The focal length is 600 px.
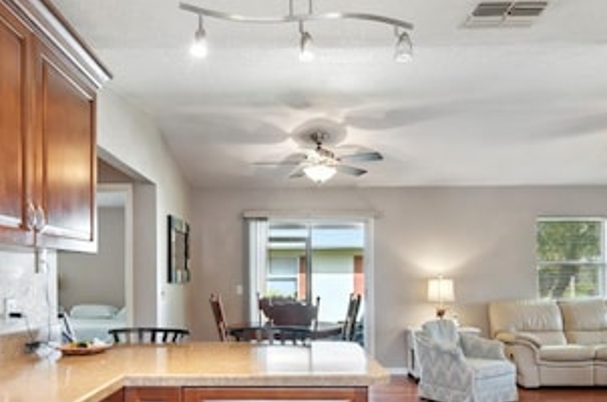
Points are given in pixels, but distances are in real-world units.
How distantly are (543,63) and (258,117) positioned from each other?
7.51 ft

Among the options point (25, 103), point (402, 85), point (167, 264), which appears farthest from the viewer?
point (167, 264)

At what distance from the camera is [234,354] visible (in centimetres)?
255

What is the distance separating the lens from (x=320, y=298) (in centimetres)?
805

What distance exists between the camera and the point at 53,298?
9.84 feet

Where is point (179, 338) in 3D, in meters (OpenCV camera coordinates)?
(-0.91, 1.01, 4.27)

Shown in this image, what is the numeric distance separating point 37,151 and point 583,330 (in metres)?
6.70

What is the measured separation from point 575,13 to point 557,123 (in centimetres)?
306

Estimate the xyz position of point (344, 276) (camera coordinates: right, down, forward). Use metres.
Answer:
(0.56, 1.07, 8.32)

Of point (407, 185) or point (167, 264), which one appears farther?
point (407, 185)

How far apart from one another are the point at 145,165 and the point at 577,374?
498cm

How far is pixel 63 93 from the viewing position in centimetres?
246

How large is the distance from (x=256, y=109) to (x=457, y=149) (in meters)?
2.38

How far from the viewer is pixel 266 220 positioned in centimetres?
770

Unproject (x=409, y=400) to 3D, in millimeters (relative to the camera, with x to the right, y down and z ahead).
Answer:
(1055, 2019, 5903)

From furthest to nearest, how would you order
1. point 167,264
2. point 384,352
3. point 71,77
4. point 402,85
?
point 384,352 → point 167,264 → point 402,85 → point 71,77

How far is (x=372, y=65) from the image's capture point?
4170mm

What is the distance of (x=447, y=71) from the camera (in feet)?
14.2

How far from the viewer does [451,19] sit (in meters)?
2.79

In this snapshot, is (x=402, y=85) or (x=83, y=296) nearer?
(x=402, y=85)

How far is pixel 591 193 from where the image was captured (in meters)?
7.85

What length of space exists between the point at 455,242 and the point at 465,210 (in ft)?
1.39

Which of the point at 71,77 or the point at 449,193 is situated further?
the point at 449,193
